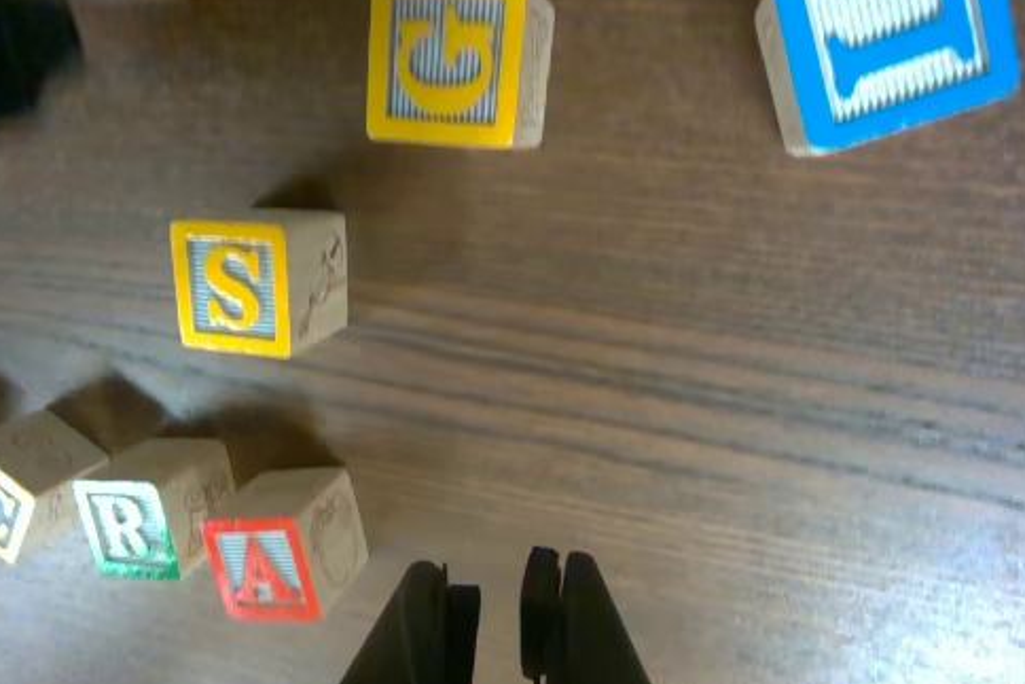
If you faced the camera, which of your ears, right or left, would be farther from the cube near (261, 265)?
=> left
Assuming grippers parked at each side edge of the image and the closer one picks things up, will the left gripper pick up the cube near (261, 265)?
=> yes
